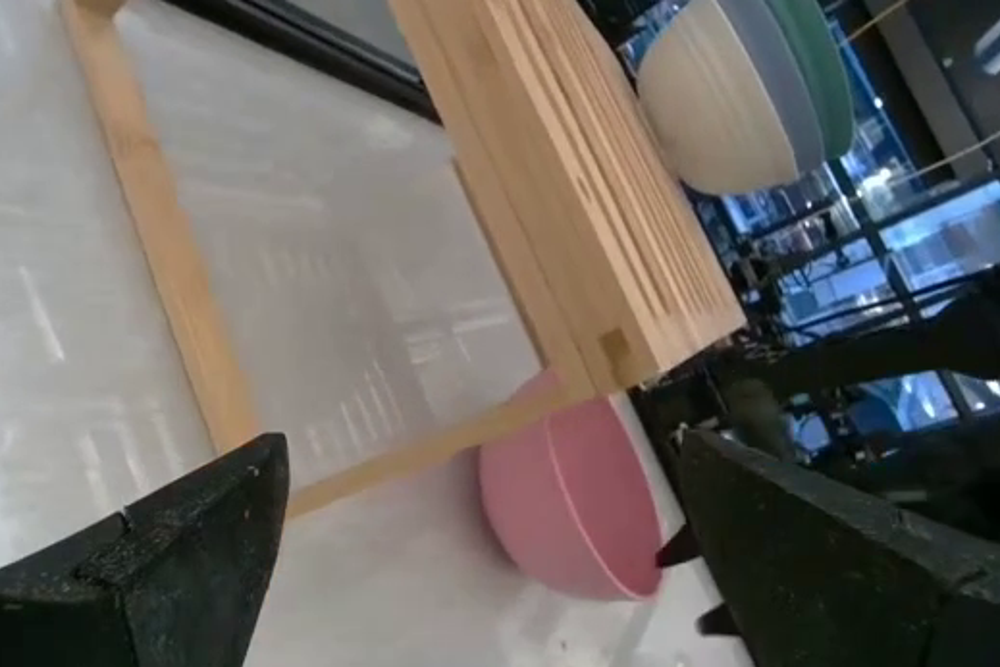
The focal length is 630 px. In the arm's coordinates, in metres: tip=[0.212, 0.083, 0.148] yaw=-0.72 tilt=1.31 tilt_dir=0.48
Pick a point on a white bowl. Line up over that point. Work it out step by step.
White bowl: pixel (731, 105)
Going straight down, the gripper lands at: (31, 651)
Error right in the image ~ 0.181 m
Error up in the image ~ 0.336 m
Image right, in the arm's axes = (cos(yaw), sin(yaw)) = (cos(-0.72), sin(-0.72)) = (0.752, -0.659)
Image up, in the arm's axes = (-sin(yaw), cos(yaw)) = (0.659, 0.752)
Move = error right * image right + error up * image up = 0.181 * (0.752, -0.659) + 0.336 * (0.659, 0.752) = (0.358, 0.133) m
Target = tip + move = (0.212, 0.083) + (0.358, 0.133) = (0.570, 0.216) m
Distance to move = sqrt(0.358**2 + 0.133**2) = 0.382 m
Lined up already (within 0.02 m)? 0.382 >= 0.02, so no
